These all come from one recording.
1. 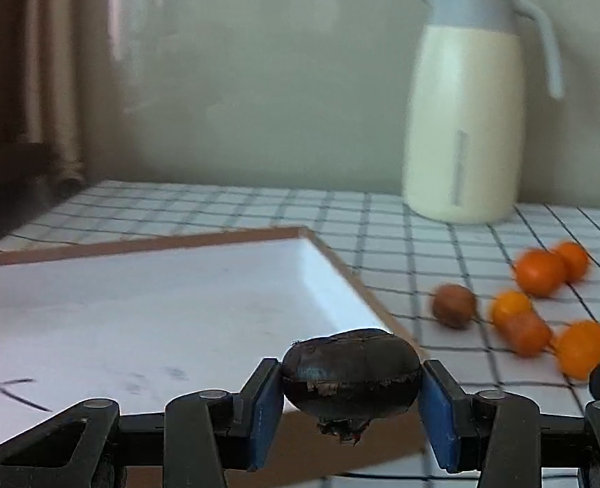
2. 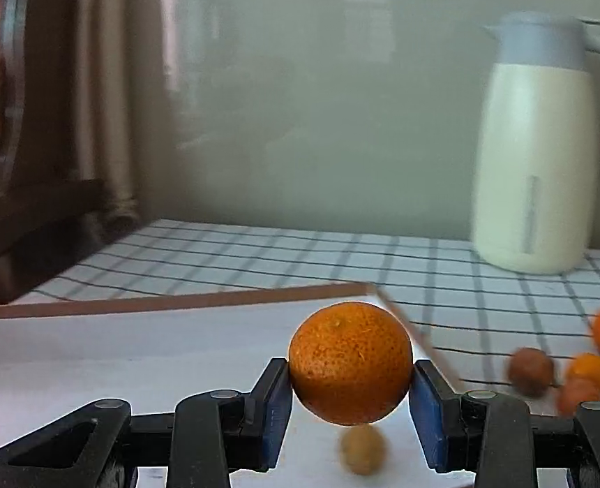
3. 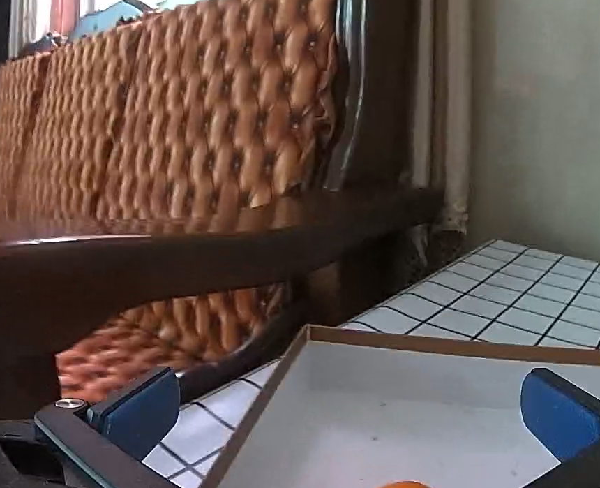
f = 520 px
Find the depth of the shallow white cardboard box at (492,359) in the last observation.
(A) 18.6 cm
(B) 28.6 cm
(B) 28.6 cm
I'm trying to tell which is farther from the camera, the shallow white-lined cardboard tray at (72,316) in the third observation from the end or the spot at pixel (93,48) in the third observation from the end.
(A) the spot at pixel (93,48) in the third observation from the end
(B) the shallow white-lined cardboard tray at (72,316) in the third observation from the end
(A) the spot at pixel (93,48) in the third observation from the end
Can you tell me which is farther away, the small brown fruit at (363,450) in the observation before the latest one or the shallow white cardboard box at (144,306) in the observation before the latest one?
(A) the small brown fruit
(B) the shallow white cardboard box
(B) the shallow white cardboard box
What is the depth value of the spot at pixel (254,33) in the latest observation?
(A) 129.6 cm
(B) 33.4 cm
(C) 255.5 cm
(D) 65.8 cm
(D) 65.8 cm
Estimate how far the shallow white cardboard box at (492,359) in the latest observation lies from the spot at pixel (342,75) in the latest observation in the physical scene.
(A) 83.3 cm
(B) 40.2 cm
(B) 40.2 cm
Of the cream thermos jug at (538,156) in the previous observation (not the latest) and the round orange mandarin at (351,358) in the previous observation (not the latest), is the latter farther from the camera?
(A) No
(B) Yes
(A) No
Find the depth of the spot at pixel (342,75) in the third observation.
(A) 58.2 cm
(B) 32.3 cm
(A) 58.2 cm
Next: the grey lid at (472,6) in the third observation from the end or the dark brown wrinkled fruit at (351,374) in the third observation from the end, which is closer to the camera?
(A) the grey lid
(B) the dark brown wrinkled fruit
(B) the dark brown wrinkled fruit
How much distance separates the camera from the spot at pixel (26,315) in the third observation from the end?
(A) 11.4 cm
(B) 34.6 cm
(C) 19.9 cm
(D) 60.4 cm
(B) 34.6 cm
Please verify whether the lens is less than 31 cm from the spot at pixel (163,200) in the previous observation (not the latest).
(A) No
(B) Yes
(A) No
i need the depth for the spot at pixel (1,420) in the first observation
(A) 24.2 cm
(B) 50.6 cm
(A) 24.2 cm
